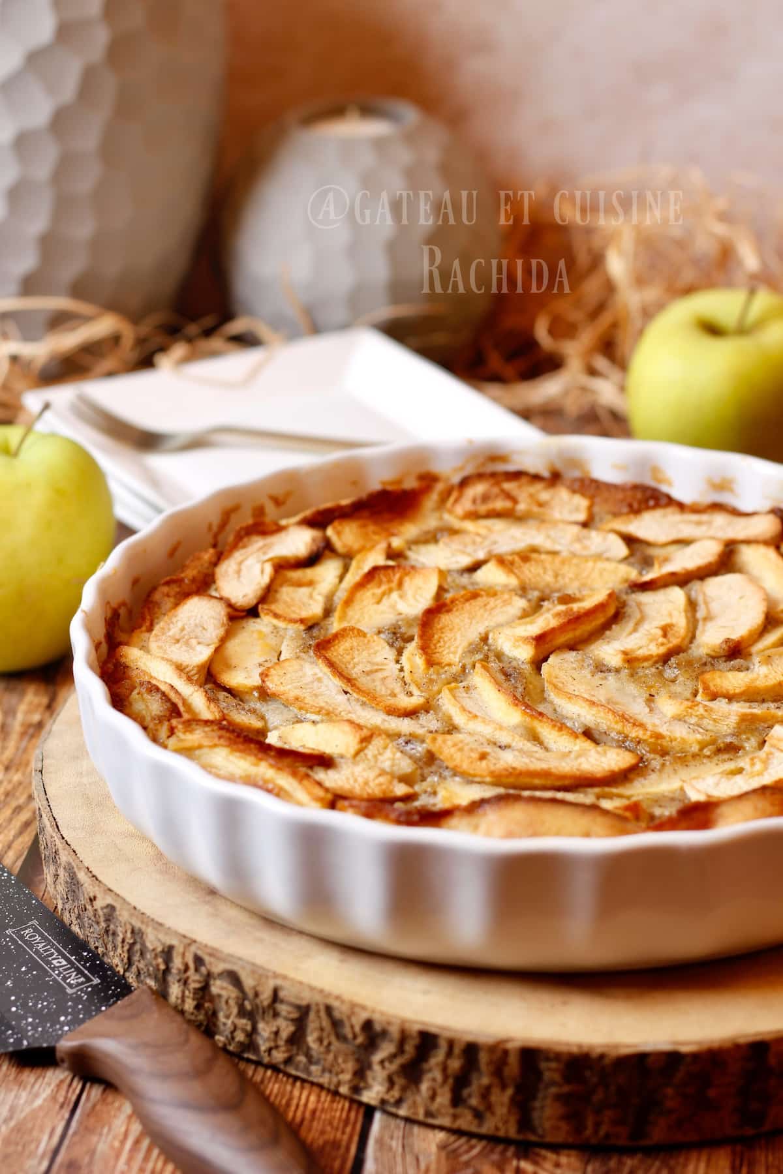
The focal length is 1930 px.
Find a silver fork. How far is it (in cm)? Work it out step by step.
Pixel: (198, 436)
Endpoints: (70, 410), (364, 447)
Apparent size = sqrt((364 - 70)**2 + (447 - 410)**2) = 296 px
Actual size ~ 11.2 cm
Distance = focal length * actual size / apparent size = 1930 * 11.2 / 296 = 73.0 cm
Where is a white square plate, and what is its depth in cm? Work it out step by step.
Pixel: (274, 403)
Endpoints: (45, 428), (527, 424)
Apparent size = sqrt((527 - 45)**2 + (428 - 424)**2) = 482 px
Actual size ~ 19.5 cm
Distance = focal length * actual size / apparent size = 1930 * 19.5 / 482 = 78.1 cm
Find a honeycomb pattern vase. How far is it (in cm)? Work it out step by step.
Pixel: (359, 221)
Endpoints: (226, 218), (498, 223)
Apparent size = sqrt((498 - 226)**2 + (223 - 218)**2) = 272 px
Actual size ~ 11.9 cm
Distance = focal length * actual size / apparent size = 1930 * 11.9 / 272 = 84.4 cm
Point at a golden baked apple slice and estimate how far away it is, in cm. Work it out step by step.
Pixel: (515, 541)
Endpoints: (410, 548), (621, 539)
Apparent size = sqrt((621 - 410)**2 + (548 - 539)**2) = 211 px
Actual size ~ 6.8 cm
Distance = focal length * actual size / apparent size = 1930 * 6.8 / 211 = 62.2 cm
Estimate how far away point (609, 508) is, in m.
0.634
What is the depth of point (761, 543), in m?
0.606
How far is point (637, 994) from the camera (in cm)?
49.4
